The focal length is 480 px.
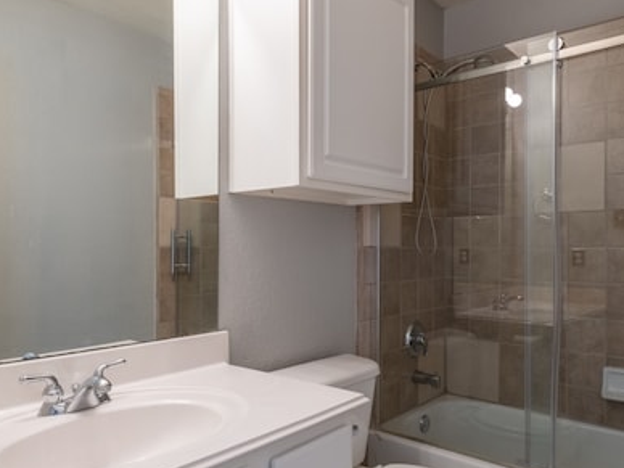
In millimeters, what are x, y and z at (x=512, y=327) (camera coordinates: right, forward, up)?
(924, 2168, -433)

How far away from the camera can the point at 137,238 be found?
1.32 meters

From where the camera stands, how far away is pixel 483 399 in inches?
87.8

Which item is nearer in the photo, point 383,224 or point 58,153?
point 58,153

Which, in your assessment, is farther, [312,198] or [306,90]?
[312,198]

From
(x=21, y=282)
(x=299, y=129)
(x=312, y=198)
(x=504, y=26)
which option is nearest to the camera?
(x=21, y=282)

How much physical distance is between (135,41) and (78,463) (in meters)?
1.05

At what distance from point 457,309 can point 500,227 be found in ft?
1.52

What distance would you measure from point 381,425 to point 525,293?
2.86 ft

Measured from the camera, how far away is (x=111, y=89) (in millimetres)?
1284

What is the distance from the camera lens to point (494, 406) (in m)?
2.16

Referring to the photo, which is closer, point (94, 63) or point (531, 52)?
point (94, 63)

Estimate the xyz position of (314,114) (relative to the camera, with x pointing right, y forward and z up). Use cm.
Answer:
(1, 136, 33)

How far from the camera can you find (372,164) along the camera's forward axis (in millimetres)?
1542

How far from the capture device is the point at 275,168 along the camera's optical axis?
139cm

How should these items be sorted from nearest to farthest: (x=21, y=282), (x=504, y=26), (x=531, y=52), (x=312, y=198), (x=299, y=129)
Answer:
(x=21, y=282), (x=299, y=129), (x=312, y=198), (x=531, y=52), (x=504, y=26)

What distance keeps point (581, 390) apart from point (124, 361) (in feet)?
6.67

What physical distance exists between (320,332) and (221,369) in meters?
0.57

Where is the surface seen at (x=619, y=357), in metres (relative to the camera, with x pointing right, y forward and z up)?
(1.40, 2.12, -0.57)

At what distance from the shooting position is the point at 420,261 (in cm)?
231

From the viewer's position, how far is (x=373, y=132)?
1.55 m

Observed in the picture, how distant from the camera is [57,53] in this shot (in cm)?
119

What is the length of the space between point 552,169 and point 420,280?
2.48 feet
